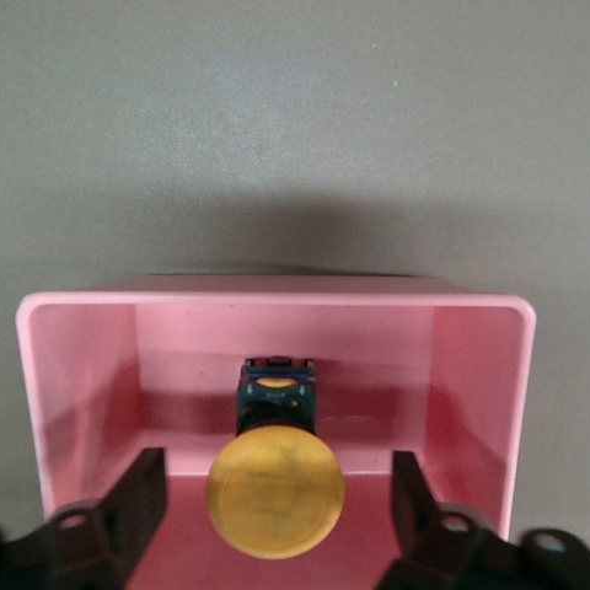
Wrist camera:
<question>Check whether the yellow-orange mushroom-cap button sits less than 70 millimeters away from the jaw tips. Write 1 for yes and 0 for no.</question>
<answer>1</answer>
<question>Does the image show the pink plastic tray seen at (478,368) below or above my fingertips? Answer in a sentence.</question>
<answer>In the image, the pink plastic tray seen at (478,368) is above the fingertips.</answer>
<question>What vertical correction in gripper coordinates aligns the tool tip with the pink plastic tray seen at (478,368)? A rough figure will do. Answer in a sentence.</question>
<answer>It's 34 millimeters up.</answer>
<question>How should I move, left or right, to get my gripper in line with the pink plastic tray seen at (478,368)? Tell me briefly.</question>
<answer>Looks like right.</answer>
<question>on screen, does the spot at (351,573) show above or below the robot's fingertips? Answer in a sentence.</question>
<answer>The spot at (351,573) appears below the robot's fingertips in the image.</answer>
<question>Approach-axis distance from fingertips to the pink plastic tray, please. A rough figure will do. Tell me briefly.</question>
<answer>Estimated 6 millimeters.</answer>
